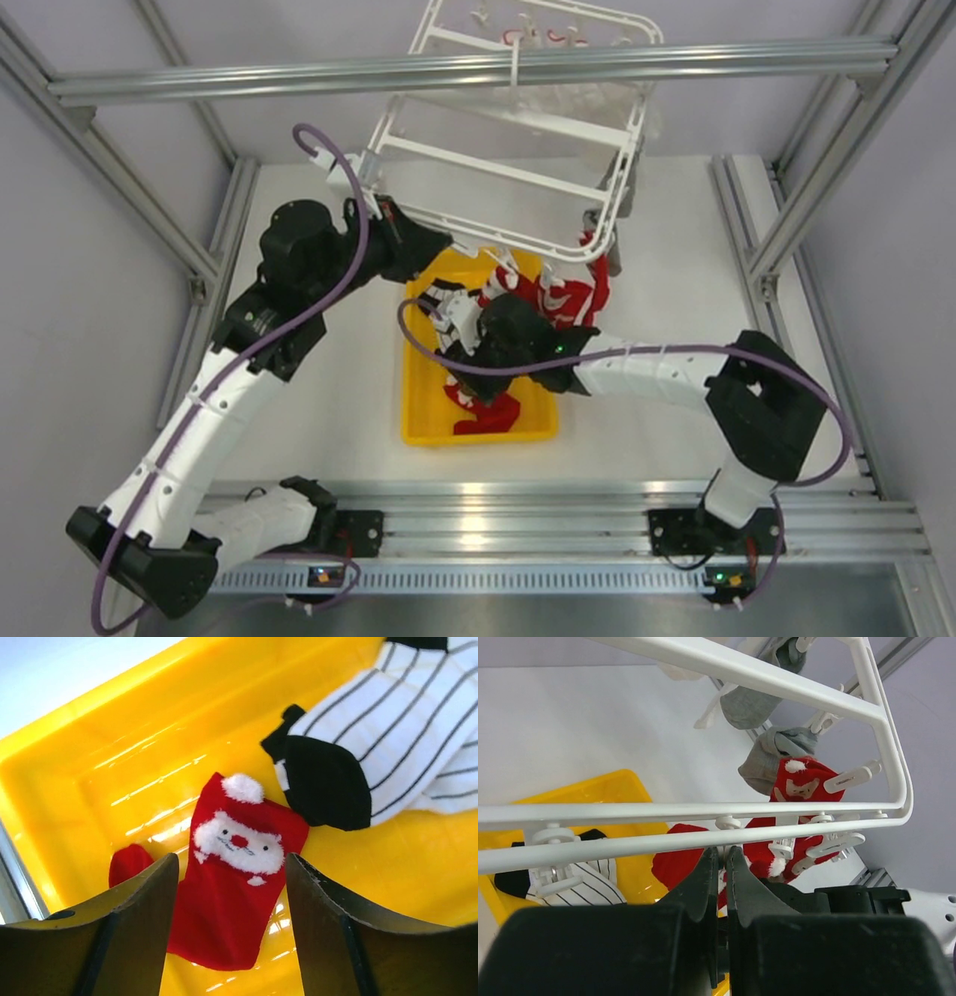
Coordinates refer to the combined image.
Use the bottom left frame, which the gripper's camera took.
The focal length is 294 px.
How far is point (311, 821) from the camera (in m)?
0.197
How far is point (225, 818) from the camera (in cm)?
20.2
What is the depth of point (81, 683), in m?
0.216
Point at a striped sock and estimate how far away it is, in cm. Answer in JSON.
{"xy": [395, 742], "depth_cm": 17.5}
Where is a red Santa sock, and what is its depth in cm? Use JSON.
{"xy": [231, 899], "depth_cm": 19.9}
